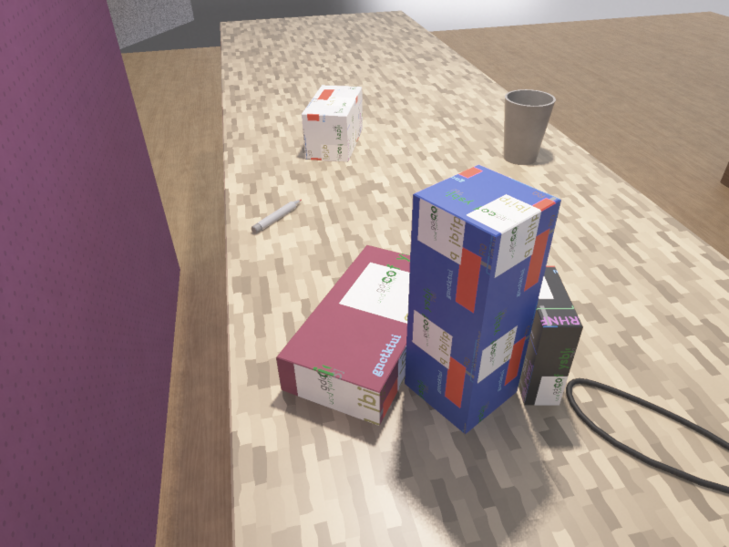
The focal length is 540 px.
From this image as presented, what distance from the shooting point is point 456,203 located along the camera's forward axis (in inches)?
13.51

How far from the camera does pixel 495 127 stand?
920mm

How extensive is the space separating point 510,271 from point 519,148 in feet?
1.62

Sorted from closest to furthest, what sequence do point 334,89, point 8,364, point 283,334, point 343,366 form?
point 343,366 → point 283,334 → point 8,364 → point 334,89

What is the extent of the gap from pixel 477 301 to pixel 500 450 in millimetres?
137

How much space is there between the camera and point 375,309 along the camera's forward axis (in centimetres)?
48.4

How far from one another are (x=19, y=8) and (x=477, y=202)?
3.055ft

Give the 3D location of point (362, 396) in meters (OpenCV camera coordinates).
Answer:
(-0.002, 0.095, 0.419)

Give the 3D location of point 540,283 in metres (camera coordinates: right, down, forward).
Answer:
(0.126, 0.007, 0.386)

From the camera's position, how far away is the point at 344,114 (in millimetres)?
781

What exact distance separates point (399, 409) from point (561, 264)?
10.85 inches

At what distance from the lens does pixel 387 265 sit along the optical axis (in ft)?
1.76

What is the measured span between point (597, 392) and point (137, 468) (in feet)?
3.42

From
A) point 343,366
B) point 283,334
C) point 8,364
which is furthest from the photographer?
point 8,364

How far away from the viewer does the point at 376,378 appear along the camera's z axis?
0.42 metres

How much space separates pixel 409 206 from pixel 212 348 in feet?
3.91

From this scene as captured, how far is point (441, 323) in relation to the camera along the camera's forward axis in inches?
15.29

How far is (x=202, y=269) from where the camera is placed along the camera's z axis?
2063 mm

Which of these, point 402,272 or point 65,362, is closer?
point 402,272

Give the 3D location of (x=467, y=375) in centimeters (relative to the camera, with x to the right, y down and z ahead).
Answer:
(7.4, 7.3, 38.9)

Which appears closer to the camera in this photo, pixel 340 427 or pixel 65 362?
pixel 340 427

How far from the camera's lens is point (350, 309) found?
0.48 meters
